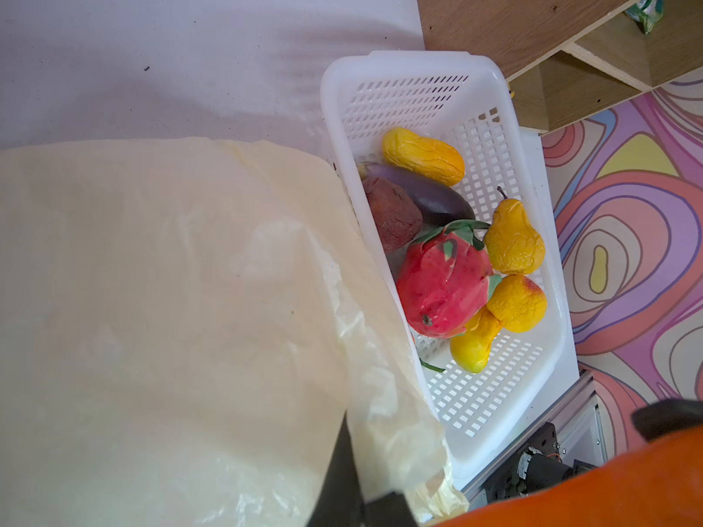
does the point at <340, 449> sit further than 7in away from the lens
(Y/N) N
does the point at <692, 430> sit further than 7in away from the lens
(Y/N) N
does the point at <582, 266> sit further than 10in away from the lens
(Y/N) Y
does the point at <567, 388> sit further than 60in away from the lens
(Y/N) N
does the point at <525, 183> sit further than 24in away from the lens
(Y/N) N
